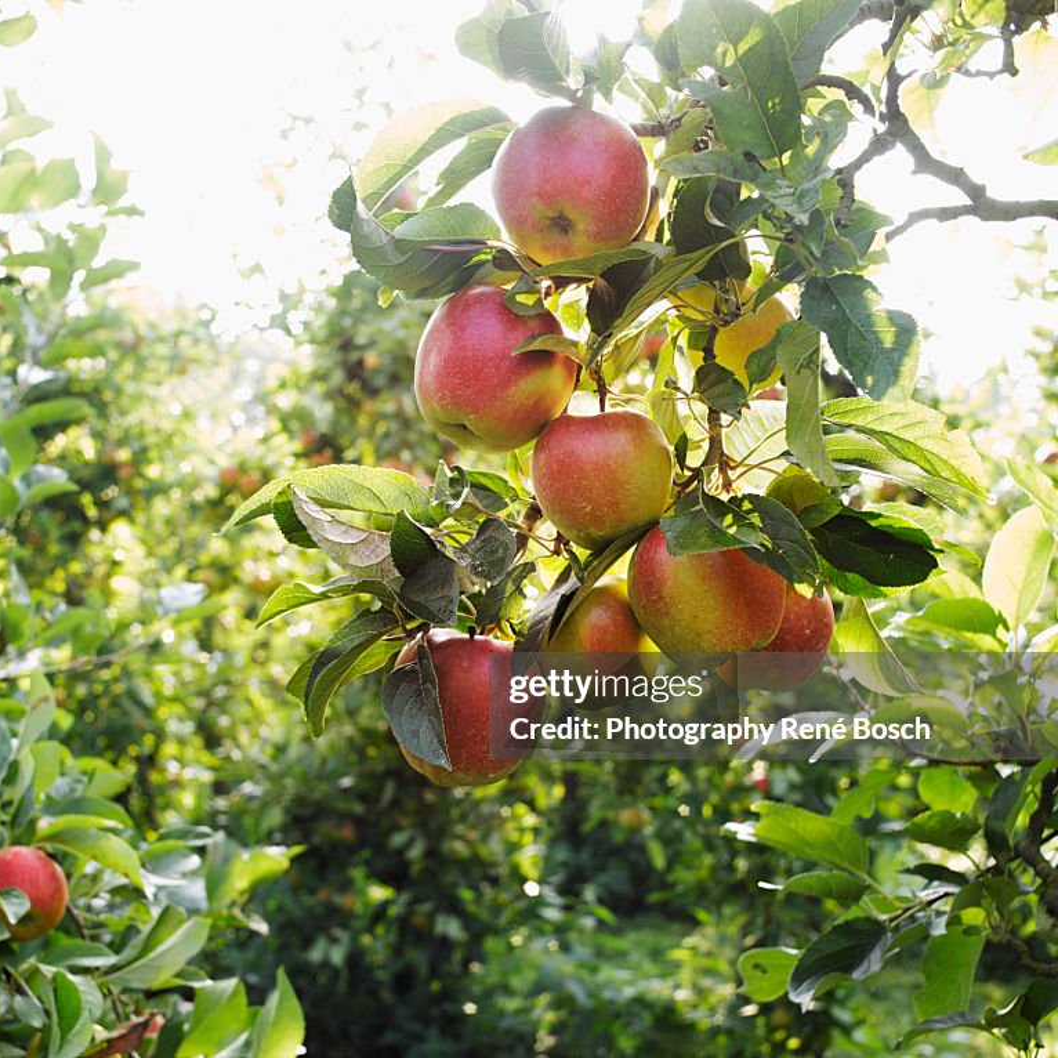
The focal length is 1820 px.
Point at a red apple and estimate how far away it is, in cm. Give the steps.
Position in the image: (489, 372)
Edge pixels: (437, 308), (537, 433)
Span in pixels = sqrt((537 - 437)**2 + (433 - 308)**2) = 160 px
Physical span ~ 7.3 cm
Depth = focal length * physical span / span in pixels = 1820 * 7.3 / 160 = 83.0 cm
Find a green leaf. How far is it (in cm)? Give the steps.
Position in the image: (343, 492)
Edge pixels: (224, 524), (427, 489)
Span in pixels = sqrt((427 - 224)**2 + (524 - 489)**2) = 206 px
Physical span ~ 9.7 cm
Depth = focal length * physical span / span in pixels = 1820 * 9.7 / 206 = 85.7 cm
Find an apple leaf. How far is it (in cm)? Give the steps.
Position in the image: (417, 145)
Edge pixels: (355, 187), (495, 107)
Span in pixels = sqrt((495 - 355)**2 + (187 - 107)**2) = 161 px
Physical span ~ 7.7 cm
Depth = focal length * physical span / span in pixels = 1820 * 7.7 / 161 = 87.0 cm
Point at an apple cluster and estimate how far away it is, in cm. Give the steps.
Position in the image: (595, 452)
Edge pixels: (539, 112), (624, 660)
Span in pixels = sqrt((624 - 539)**2 + (660 - 112)**2) = 555 px
Physical span ~ 25.2 cm
Depth = focal length * physical span / span in pixels = 1820 * 25.2 / 555 = 82.6 cm
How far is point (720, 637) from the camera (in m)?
0.812
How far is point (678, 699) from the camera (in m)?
0.917
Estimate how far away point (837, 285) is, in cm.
75.8
